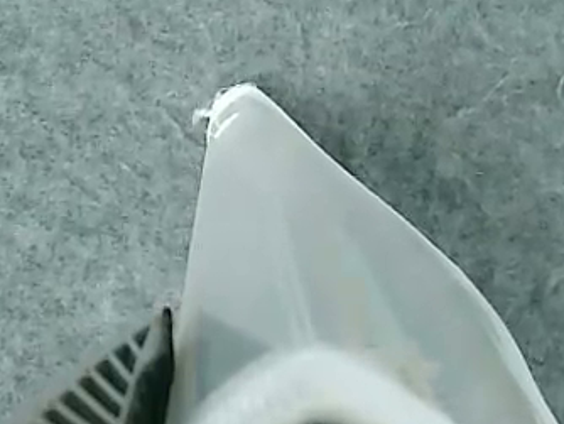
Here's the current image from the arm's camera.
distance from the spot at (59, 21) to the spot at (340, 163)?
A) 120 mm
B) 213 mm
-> A
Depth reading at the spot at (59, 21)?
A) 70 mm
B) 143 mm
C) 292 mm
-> C
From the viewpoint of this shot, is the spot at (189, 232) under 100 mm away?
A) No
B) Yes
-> A
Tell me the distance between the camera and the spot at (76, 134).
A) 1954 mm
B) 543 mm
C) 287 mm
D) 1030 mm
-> C
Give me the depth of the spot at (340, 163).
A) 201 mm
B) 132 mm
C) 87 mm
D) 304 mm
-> D
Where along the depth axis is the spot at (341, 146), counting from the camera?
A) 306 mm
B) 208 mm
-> A
